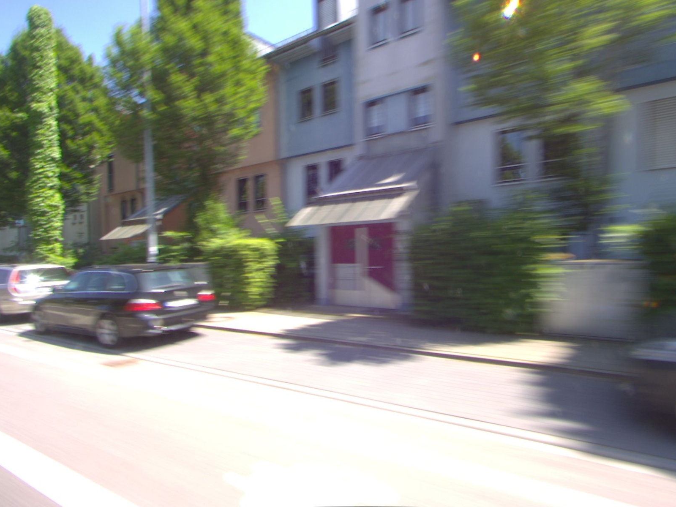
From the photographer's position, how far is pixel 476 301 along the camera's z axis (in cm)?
745

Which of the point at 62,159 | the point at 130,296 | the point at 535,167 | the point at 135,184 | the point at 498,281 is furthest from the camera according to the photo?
the point at 135,184

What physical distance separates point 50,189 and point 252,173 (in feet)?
28.6

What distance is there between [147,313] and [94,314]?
127 cm

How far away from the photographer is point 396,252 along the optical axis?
1041 centimetres

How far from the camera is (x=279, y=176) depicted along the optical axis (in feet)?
56.4

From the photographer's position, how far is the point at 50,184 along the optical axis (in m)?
18.7

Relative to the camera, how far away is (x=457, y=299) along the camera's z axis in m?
7.77

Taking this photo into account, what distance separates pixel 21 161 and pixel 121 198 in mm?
6505

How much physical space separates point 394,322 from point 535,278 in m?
3.21

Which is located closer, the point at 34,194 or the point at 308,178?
the point at 308,178

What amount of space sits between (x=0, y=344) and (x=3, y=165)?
13.6 metres

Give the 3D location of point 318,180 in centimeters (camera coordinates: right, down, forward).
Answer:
(-80, -306, 1817)

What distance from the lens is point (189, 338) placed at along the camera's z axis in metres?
8.64

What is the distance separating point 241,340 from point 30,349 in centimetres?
391

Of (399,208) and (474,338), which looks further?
(399,208)

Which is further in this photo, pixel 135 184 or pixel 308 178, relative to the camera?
pixel 135 184

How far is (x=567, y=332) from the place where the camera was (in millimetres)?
6806

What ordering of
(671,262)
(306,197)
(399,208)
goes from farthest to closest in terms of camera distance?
(306,197) > (399,208) > (671,262)

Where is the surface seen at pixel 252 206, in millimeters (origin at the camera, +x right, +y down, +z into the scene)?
(-3664, -1943, 18249)

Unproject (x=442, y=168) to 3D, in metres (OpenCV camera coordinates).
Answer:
(3.02, -2.33, 11.74)

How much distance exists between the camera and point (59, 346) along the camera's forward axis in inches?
332

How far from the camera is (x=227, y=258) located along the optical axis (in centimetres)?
1195
